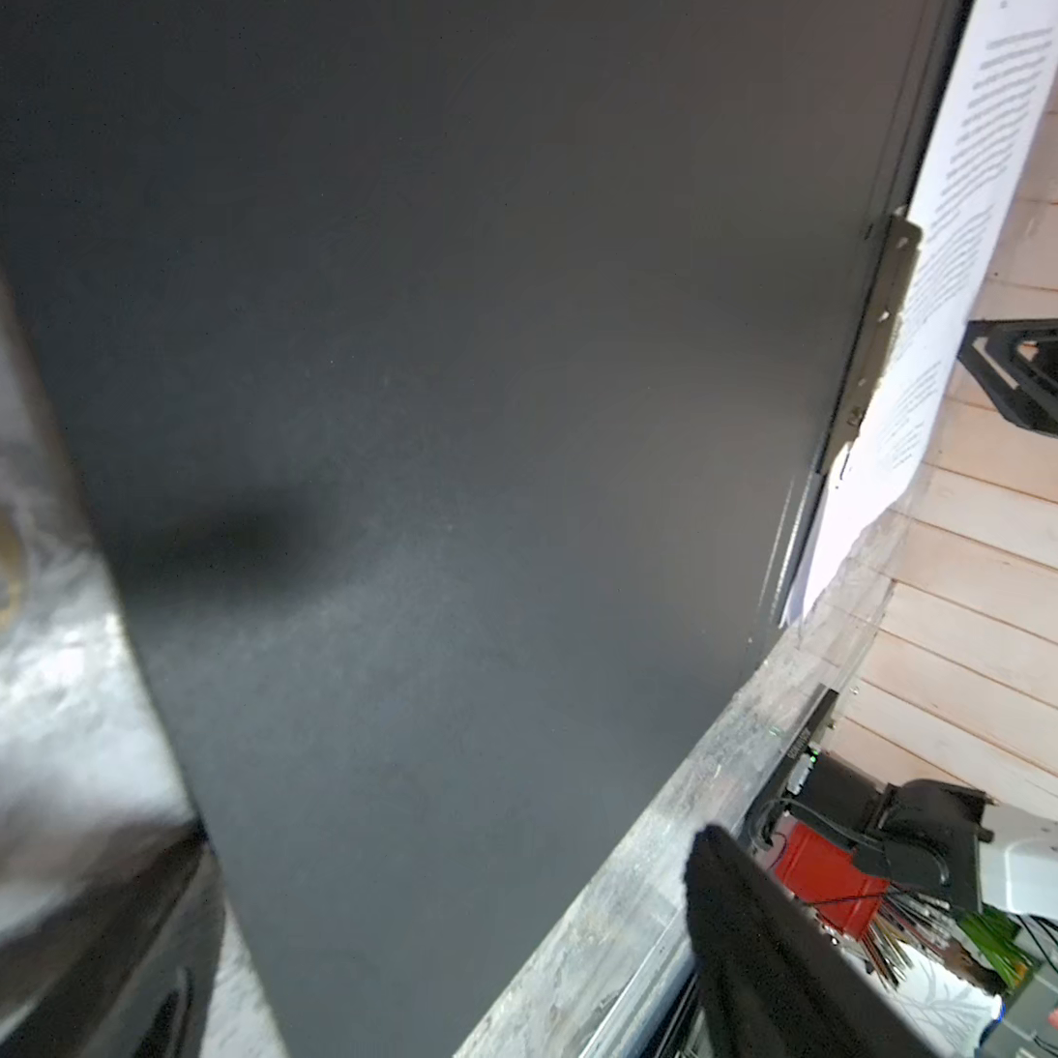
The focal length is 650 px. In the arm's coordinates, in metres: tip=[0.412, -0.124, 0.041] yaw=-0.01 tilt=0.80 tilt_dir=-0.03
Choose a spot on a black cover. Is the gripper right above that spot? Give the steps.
Black cover: at (438, 190)
Where the gripper would land: (343, 767)
Gap right in the picture ≈ 0.016 m
Gap up in the picture ≈ 0.083 m
Picture right, in the arm's axes = (cos(yaw), sin(yaw)) = (cos(-0.01), sin(-0.01)) = (1.000, -0.010)
Picture up, in the arm's axes = (-sin(yaw), cos(yaw)) = (0.010, 1.000)
Move = gap right * picture right + gap up * picture up = 0.016 * (1.000, -0.010) + 0.083 * (0.010, 1.000) = (0.017, 0.083) m
Target = tip + move = (0.412, -0.124) + (0.017, 0.083) = (0.429, -0.041) m
Distance to move = sqrt(0.017^2 + 0.083^2) = 0.085 m
Lined up (within 0.02 m)? 0.085 >= 0.02, so no
